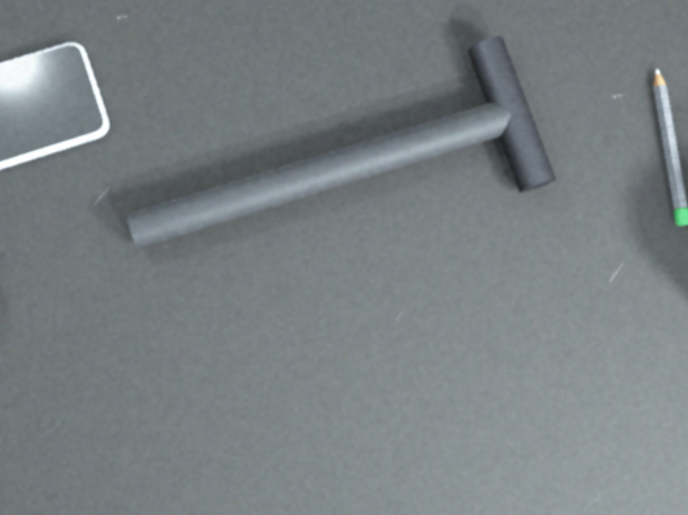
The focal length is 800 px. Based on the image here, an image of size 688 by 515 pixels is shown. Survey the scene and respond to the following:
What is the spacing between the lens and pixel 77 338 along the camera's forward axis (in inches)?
21.11

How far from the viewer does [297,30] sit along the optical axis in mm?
579

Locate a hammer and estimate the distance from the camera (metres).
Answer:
(373,157), 0.545 metres

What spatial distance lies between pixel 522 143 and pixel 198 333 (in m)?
0.26

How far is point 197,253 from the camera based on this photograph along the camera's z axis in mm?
551

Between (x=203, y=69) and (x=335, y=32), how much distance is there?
101mm

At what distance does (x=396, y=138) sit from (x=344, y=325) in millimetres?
134

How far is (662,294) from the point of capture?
57.7 centimetres

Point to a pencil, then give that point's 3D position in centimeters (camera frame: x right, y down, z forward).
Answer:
(671, 153), at (23.8, -7.6, 58.2)

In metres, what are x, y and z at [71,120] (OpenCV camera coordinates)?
(-0.190, -0.096, 0.547)

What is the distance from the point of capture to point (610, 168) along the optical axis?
586 mm

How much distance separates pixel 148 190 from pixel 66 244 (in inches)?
2.61

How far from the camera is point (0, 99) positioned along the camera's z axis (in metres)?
0.54

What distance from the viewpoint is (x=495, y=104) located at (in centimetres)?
56.1

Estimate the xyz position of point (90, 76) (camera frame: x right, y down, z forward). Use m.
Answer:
(-0.178, -0.128, 0.552)

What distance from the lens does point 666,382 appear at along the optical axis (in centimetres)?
56.8
